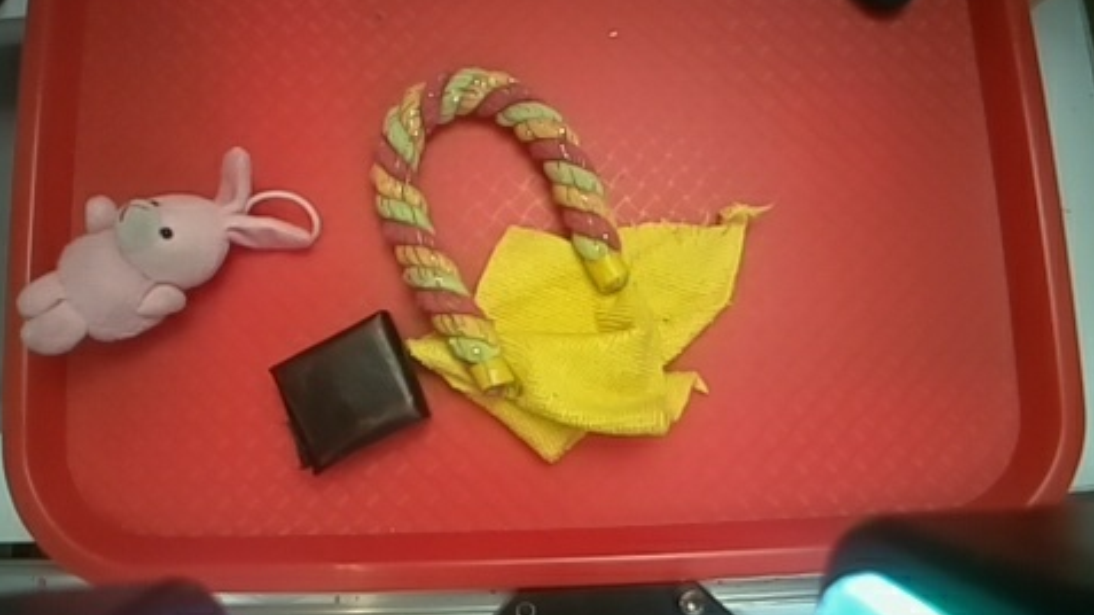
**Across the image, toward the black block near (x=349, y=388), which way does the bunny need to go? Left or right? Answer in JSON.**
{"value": "right"}

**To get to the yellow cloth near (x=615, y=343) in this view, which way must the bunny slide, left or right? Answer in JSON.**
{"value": "right"}

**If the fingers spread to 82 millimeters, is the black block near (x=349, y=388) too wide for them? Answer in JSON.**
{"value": false}

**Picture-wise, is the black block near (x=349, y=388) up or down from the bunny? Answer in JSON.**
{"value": "down"}

